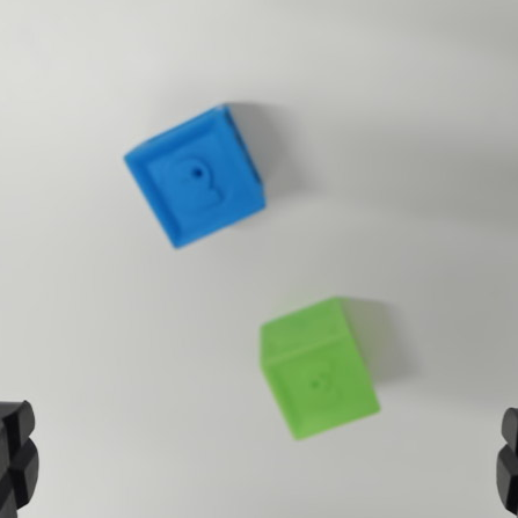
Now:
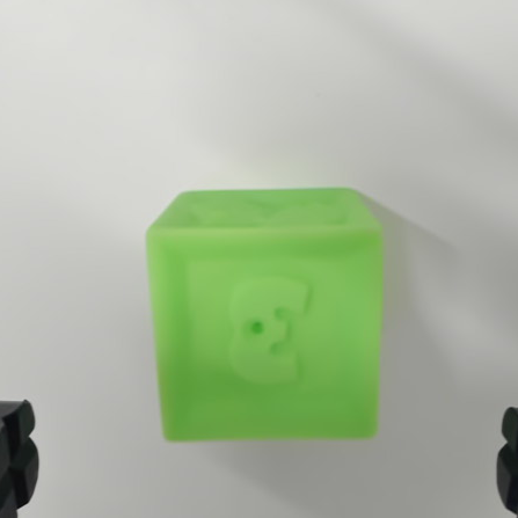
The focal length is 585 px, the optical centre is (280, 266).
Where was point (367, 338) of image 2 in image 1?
[361, 373]
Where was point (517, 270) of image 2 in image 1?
[430, 303]
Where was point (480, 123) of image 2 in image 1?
[384, 248]
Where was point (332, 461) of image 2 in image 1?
[379, 422]
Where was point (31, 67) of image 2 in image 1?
[179, 299]
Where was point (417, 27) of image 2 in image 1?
[338, 221]
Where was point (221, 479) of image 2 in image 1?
[329, 448]
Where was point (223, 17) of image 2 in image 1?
[252, 249]
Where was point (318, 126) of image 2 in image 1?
[311, 277]
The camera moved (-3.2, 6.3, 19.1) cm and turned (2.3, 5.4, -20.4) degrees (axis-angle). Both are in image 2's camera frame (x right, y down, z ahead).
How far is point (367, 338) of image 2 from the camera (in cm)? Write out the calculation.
In image 1: (361, 373)
Lens distortion: small
With the camera's turn undone = (361, 373) rotated by (-2.3, -5.4, 20.4) degrees = (260, 408)
Shift in x = 260 − 367 = -107 px
Pixels from centre = 260 − 280 = -20 px
Depth = (focal length × move right − pixels from centre × move ahead) ÷ shift = (585 × (-3.2) − (-20) × 19.1) ÷ (-107) = (-1872 − (-382)) ÷ (-107) = -1490 ÷ (-107) = 13.9 cm
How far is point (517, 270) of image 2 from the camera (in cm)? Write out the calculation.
In image 1: (430, 303)
Lens distortion: small
With the camera's turn undone = (430, 303) rotated by (-2.3, -5.4, 20.4) degrees = (348, 365)
Shift in x = 348 − 517 = -169 px
Pixels from centre = 348 − 280 = 68 px
Depth = (focal length × move right − pixels from centre × move ahead) ÷ shift = (585 × (-3.2) − 68 × 19.1) ÷ (-169) = (-1872 − 1298.8) ÷ (-169) = -3170.8 ÷ (-169) = 18.8 cm
